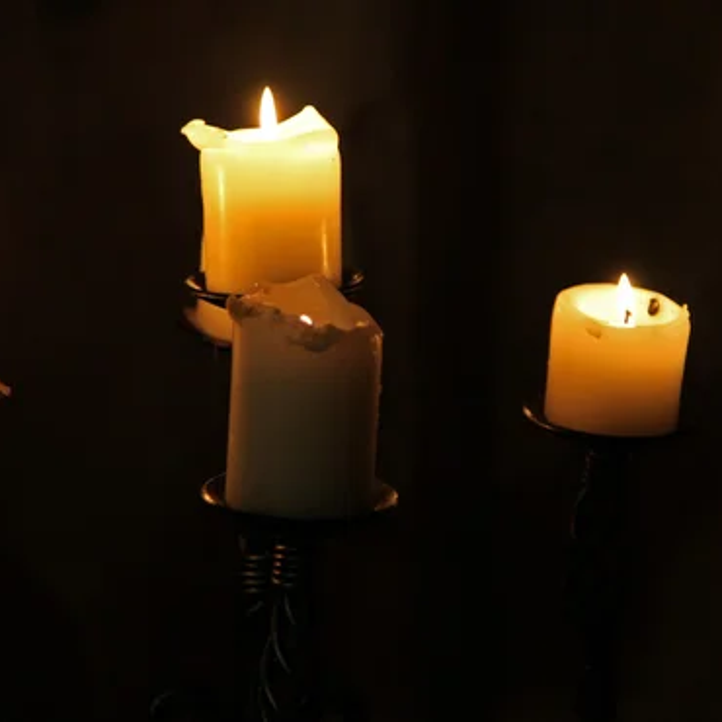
The length of the candle body located at (303, 402) is about 10.2 centimetres.
The longest visible dimension of the lit candle located at (266, 203) is 12.3 centimetres.
The span of the candle body located at (303, 402) from edge to edge is 6.3 centimetres.
Edge to edge, the lit candle located at (266, 203) spans 6.8 centimetres.
